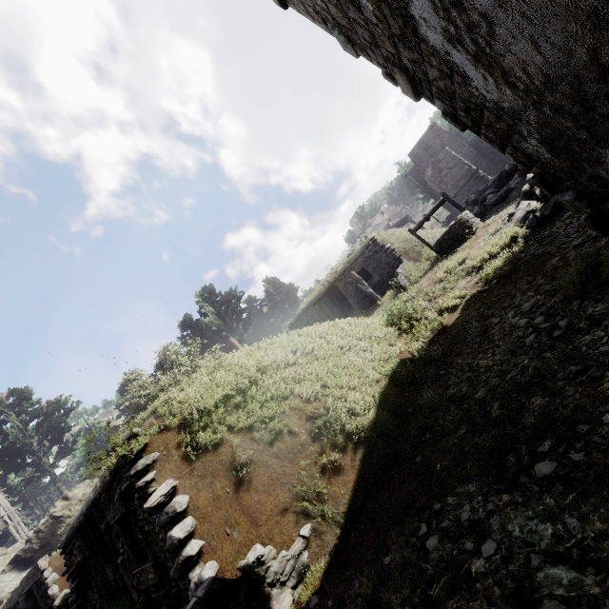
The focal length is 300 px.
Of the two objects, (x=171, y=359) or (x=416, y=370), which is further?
(x=171, y=359)

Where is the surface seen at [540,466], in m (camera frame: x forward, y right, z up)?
(2.73, 2.11, -1.46)

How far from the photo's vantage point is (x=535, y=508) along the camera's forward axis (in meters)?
2.45

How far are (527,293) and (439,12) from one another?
5036mm

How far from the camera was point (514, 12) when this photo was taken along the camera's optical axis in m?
1.81

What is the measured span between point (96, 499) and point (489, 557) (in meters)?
6.87

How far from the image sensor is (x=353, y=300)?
18.0 m

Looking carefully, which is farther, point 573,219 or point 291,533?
point 573,219

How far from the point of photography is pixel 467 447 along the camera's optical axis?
377cm

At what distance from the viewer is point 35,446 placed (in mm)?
30047

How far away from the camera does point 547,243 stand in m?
6.66

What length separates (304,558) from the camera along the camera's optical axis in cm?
394

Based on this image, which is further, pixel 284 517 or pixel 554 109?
pixel 284 517

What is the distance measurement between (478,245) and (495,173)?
2847 centimetres

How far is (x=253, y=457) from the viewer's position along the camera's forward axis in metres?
4.80

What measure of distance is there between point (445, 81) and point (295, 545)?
236 inches

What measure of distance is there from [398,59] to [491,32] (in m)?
2.22

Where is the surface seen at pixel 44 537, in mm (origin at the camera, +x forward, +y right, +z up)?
(16625, -14209, -12703)

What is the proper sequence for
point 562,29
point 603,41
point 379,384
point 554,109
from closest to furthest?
1. point 603,41
2. point 562,29
3. point 554,109
4. point 379,384

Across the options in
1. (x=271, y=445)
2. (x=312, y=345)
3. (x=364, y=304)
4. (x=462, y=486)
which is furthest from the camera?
(x=364, y=304)

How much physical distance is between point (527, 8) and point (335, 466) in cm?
530

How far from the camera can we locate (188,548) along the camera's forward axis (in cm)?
372

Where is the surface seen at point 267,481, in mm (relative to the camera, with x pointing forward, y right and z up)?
(4559, -548, -2643)
